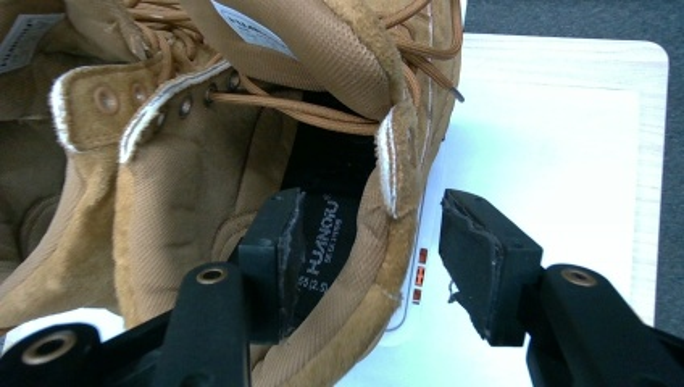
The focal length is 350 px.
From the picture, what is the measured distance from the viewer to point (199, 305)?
61 mm

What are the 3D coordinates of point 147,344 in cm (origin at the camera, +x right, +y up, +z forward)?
(-3.5, -2.8, 6.4)

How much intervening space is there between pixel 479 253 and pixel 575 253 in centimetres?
36.7

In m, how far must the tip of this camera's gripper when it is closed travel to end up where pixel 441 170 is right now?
0.31

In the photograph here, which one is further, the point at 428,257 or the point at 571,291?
the point at 428,257

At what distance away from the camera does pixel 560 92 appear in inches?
15.36

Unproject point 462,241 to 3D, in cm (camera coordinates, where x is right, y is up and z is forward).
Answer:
(3.0, -1.2, 8.6)

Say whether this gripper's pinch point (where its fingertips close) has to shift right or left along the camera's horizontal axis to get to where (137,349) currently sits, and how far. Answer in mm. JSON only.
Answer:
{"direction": "left", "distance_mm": 45}

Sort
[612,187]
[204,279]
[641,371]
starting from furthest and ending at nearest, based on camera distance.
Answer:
[612,187]
[204,279]
[641,371]

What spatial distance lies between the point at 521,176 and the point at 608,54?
16.9 cm

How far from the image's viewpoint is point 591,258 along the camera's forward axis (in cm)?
36.5

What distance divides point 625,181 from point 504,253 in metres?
0.40

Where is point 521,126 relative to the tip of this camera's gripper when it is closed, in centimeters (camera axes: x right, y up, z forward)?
(19.4, 8.2, 28.0)

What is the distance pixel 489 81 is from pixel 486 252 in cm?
38.6

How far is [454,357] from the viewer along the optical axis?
377 millimetres

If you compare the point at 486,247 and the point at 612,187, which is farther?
the point at 612,187

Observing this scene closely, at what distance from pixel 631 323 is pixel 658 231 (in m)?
0.42

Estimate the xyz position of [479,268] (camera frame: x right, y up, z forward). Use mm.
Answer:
(31, -17, 77)

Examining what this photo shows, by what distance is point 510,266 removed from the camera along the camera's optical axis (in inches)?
2.75

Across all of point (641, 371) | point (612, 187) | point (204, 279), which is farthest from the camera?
point (612, 187)

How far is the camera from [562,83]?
0.39 m

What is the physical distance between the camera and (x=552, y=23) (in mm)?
997

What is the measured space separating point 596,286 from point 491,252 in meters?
0.02

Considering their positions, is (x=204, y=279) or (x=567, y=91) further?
(x=567, y=91)

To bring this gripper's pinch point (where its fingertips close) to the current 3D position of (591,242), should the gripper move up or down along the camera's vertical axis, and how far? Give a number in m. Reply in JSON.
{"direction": "down", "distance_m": 0.046}

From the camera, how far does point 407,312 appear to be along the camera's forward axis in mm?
390

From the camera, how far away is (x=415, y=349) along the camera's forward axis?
384 mm
